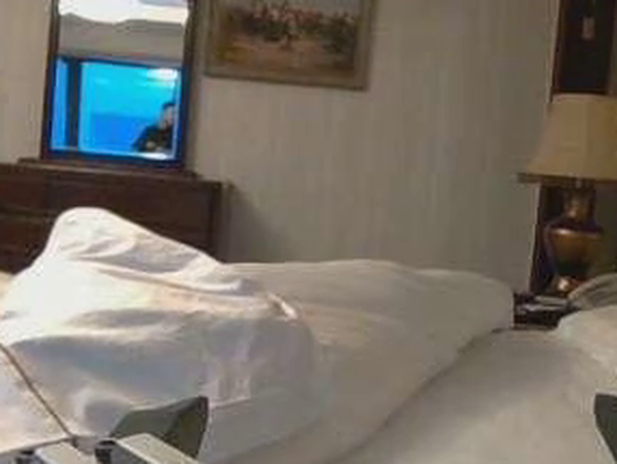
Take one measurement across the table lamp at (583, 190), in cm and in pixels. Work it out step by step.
True span ~ 54.9 cm
Endpoints: (560, 96), (597, 247)
Apparent span = sqrt((597 - 560)**2 + (247 - 96)**2) = 155 px
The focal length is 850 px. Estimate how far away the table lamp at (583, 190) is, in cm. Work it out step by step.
Depth = focal length * true span / apparent span = 850 * 54.9 / 155 = 301.1 cm
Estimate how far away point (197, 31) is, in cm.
417.5
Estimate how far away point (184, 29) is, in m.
4.151
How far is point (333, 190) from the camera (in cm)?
427.1
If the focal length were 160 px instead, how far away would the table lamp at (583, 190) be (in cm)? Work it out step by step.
Depth = focal length * true span / apparent span = 160 * 54.9 / 155 = 56.7 cm
